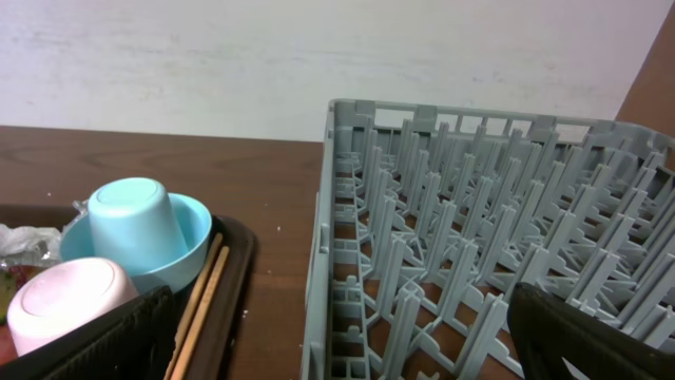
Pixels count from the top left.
The distance from the camera to the point at (454, 183) comes out to 18.6 inches.
Of the two, the point at (237, 323) and the point at (208, 17), the farther is the point at (208, 17).
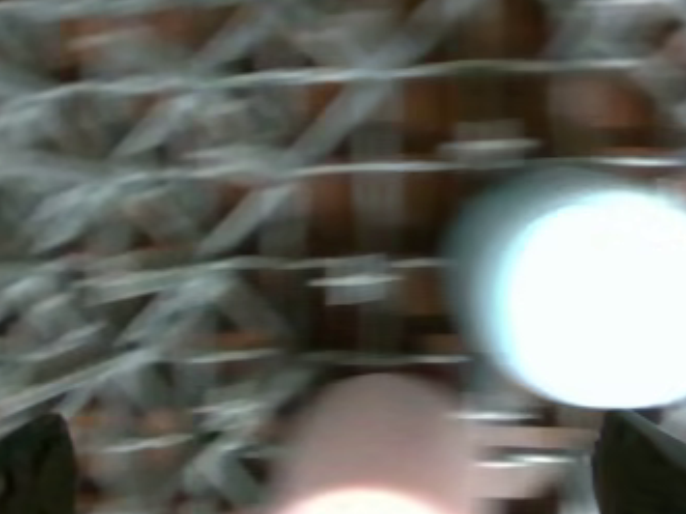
The distance from the camera to the point at (604, 471) comes out to 3.8 inches.
Of the two, the point at (579, 251) and the point at (173, 349), the farther is the point at (173, 349).
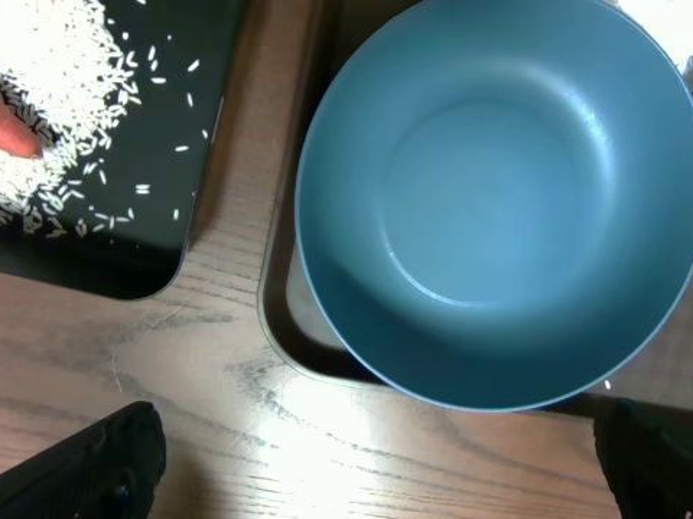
The distance from the camera to the point at (237, 457) comes out to 11.3 inches.
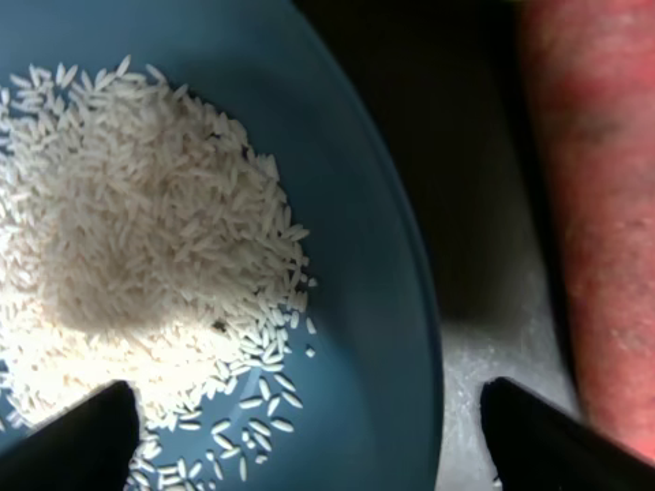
The distance from the camera to the point at (489, 314) comes out to 4.7 inches.
